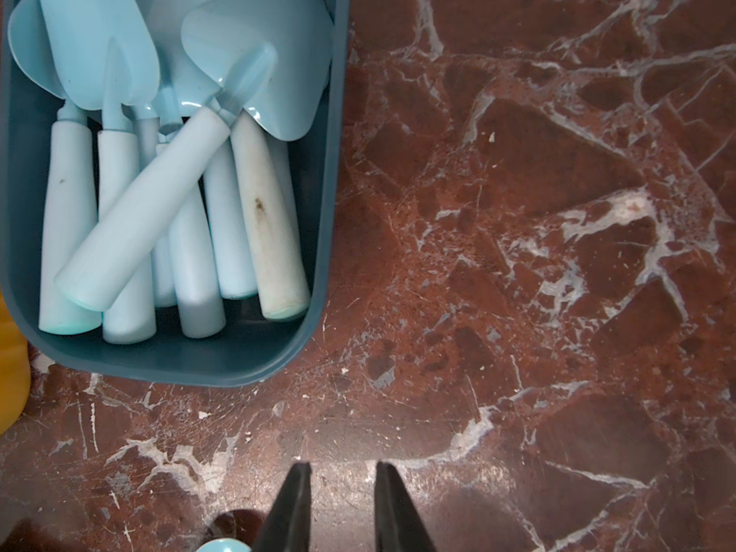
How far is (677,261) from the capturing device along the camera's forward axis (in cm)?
22.4

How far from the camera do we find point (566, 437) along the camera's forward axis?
23.0 cm

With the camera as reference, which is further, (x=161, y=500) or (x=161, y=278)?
(x=161, y=500)

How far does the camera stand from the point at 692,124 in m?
0.219

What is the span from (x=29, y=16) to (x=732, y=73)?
371 millimetres

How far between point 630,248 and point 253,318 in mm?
229

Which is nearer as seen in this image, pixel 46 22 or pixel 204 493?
pixel 46 22

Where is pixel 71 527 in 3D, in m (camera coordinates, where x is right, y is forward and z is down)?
(-0.210, 0.243, 0.166)

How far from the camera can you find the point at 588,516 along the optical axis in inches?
9.15

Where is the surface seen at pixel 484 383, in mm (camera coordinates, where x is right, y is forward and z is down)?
(70, 230, 62)

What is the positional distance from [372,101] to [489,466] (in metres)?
0.222

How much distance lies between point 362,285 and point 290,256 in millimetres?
64

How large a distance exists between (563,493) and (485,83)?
0.774ft

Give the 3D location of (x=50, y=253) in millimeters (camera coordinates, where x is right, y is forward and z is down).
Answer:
(-156, 166, -11)

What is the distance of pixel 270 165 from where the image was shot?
0.183 metres

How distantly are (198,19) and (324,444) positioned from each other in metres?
0.234

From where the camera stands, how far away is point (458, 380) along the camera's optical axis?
0.230 meters

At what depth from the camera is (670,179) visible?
0.221 metres

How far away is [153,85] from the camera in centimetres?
16.7

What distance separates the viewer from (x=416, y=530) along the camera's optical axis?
2.81 inches
